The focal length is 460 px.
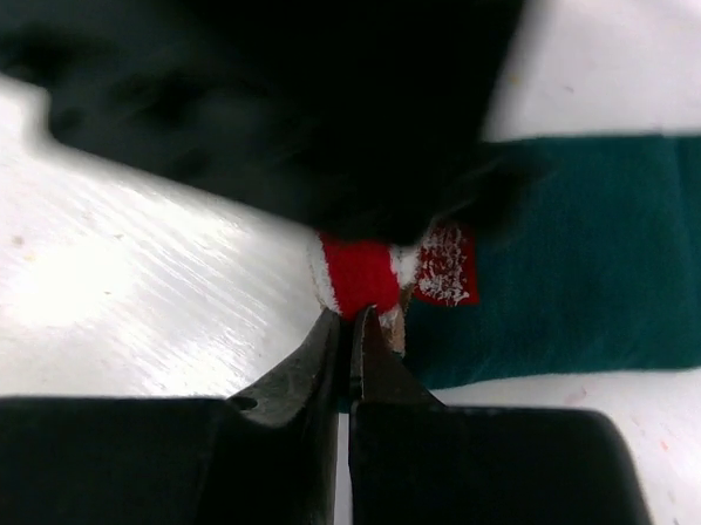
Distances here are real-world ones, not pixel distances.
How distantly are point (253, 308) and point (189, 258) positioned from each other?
0.092ft

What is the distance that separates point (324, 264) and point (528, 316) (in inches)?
2.95

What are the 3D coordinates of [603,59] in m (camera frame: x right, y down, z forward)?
(0.097, -0.078, 0.173)

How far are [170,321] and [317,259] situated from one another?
59mm

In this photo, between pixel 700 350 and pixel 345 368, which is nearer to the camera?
pixel 345 368

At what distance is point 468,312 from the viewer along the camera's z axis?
0.157 metres

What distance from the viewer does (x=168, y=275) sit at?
15.9 centimetres

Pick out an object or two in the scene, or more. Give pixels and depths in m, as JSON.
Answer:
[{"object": "dark green sock", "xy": [591, 252], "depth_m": 0.161}]

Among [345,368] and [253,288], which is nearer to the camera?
[345,368]

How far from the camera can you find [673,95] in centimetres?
17.2

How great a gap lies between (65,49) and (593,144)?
6.55 inches

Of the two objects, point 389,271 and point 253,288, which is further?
point 253,288

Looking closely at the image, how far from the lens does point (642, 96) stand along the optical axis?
171mm

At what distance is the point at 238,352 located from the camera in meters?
0.157

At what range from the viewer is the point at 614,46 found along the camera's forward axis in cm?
17.3

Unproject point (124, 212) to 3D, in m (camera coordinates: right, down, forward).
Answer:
(-0.078, -0.017, 0.161)

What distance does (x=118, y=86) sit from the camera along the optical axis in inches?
2.65

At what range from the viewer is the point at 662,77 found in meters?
0.173
